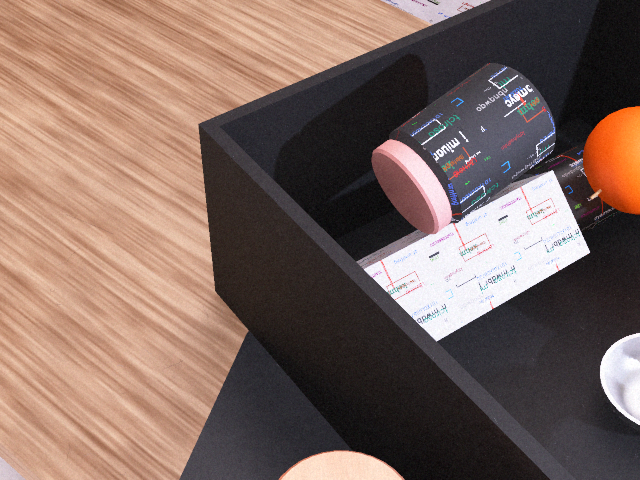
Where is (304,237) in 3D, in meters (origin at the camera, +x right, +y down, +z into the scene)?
(-0.010, -0.002, 0.664)

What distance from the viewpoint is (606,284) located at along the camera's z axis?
85.5 centimetres

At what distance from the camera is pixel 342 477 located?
22.60 inches

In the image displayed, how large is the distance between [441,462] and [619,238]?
33.9 cm

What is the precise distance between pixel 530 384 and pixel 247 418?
0.680 feet

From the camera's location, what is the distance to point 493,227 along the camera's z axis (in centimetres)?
77.6

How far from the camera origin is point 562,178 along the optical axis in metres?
0.846

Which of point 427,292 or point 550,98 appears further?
point 550,98

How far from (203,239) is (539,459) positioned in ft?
1.387

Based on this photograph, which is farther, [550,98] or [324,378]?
[550,98]

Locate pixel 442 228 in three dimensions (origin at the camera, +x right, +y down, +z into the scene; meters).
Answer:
(0.085, -0.008, 0.744)

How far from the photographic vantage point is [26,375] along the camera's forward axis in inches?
31.31

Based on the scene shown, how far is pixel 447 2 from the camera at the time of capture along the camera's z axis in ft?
8.409

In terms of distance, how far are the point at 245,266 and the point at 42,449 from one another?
190mm

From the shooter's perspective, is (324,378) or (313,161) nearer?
(324,378)

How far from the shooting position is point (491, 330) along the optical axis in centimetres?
82.2

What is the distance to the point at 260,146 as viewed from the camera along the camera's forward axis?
76.9cm
